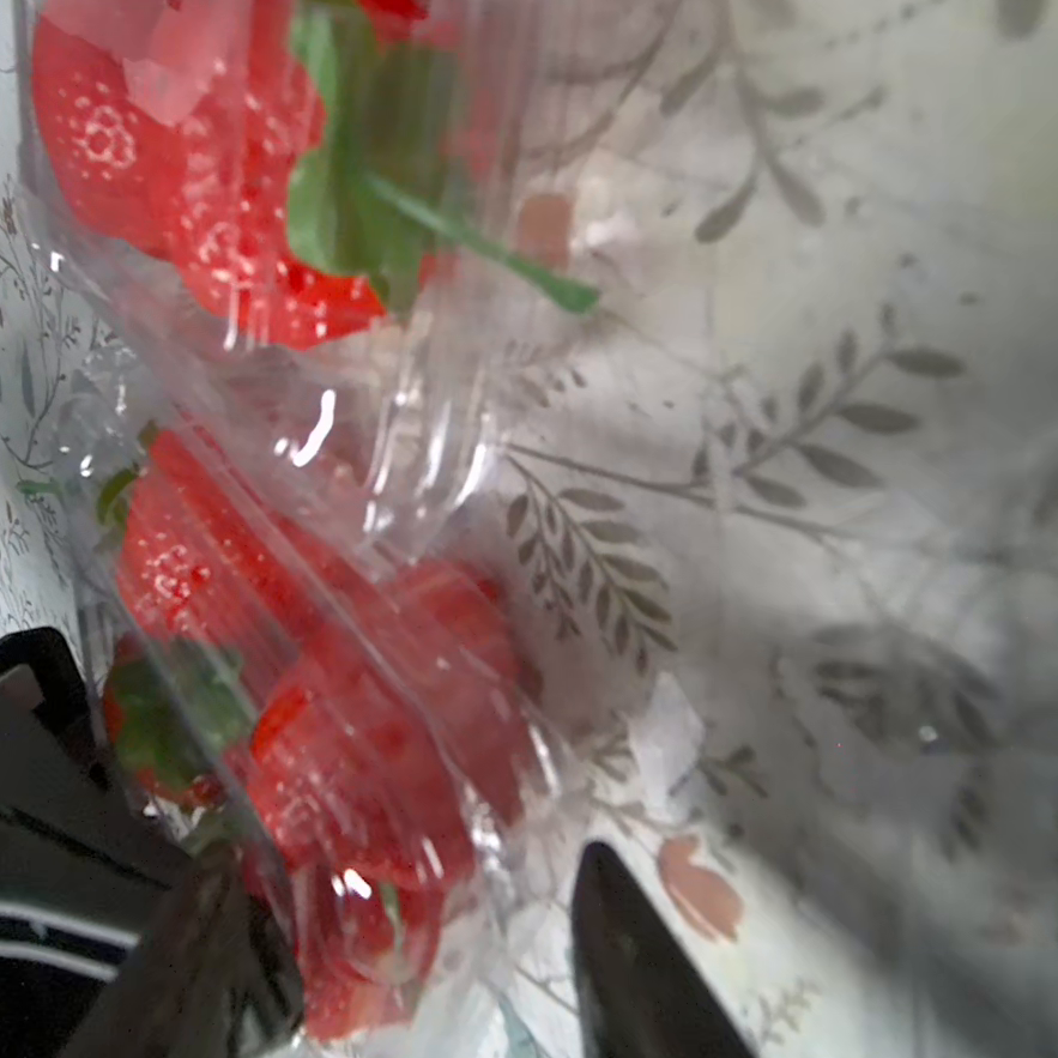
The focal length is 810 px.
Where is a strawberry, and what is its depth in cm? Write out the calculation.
Pixel: (358, 767)
Endpoints: (291, 863), (507, 625)
Apparent span = sqrt((507 - 291)^2 + (863 - 625)^2) = 321 px
Real span ≈ 4.2 cm
Depth = focal length * real span / apparent span = 810 * 4.2 / 321 = 10.6 cm
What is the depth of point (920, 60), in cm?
6.8
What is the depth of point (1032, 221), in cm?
6.4
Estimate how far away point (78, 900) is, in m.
0.11
